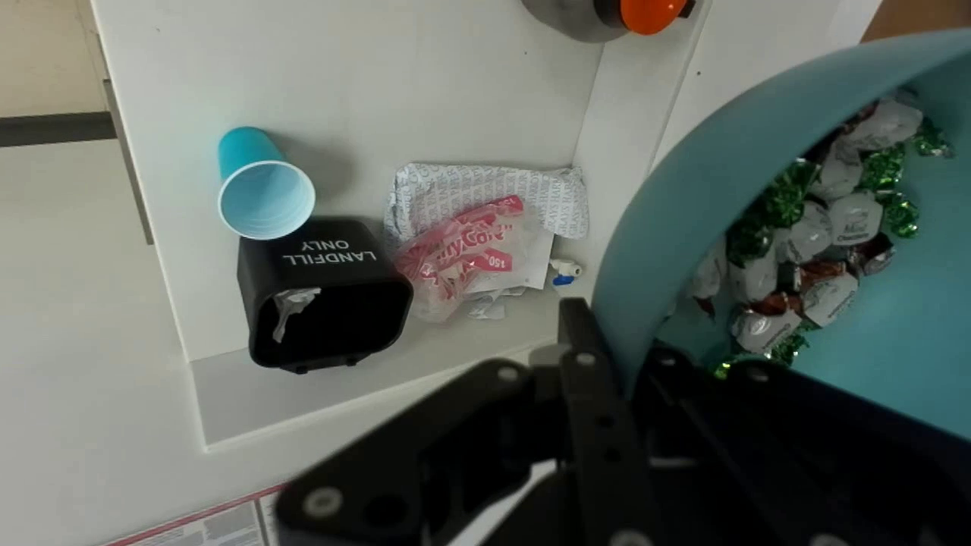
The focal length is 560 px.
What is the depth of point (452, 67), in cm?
73.4
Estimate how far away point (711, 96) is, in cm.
71.0
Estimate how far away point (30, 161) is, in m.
1.17
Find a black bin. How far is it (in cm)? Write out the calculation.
Location: (328, 258)
Edges: (313, 219), (338, 364)
Size in pixels = sqrt((338 - 313)^2 + (364 - 219)^2) = 147 px
True size: about 19.6 cm
Distance from the camera = focal length * true size / size in pixels = 560 * 19.6 / 147 = 74.7 cm
